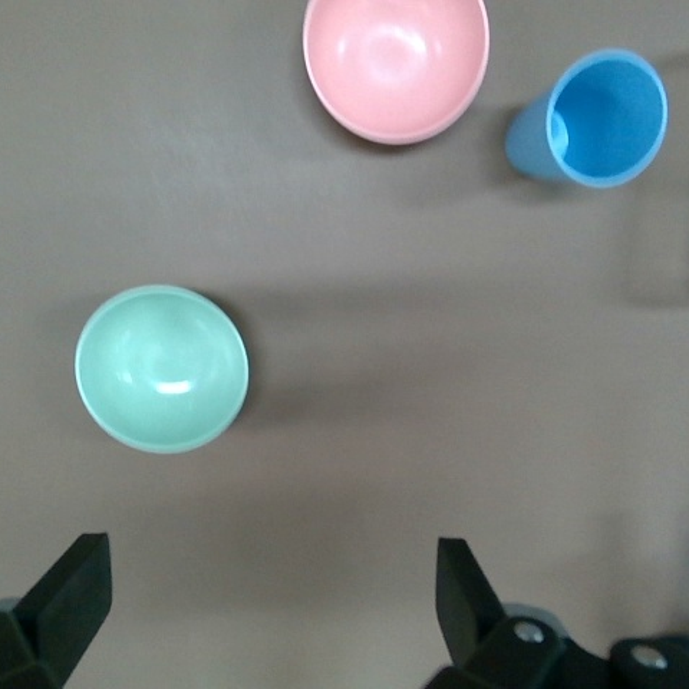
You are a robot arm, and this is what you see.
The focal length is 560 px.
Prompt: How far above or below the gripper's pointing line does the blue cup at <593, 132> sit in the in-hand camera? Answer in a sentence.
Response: Go 19.7 cm up.

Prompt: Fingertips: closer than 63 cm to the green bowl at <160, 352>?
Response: yep

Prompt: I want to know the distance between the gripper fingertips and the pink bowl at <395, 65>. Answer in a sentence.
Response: It measures 40.4 cm.

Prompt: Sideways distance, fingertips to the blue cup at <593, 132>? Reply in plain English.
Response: 23.6 cm to the right to line up with the blue cup at <593, 132>.

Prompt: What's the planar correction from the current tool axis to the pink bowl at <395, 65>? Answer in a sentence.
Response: In the gripper's own frame, pointing the fingers straight at the pink bowl at <395, 65> calls for a shift of 7.8 cm to the right and 25.1 cm up.

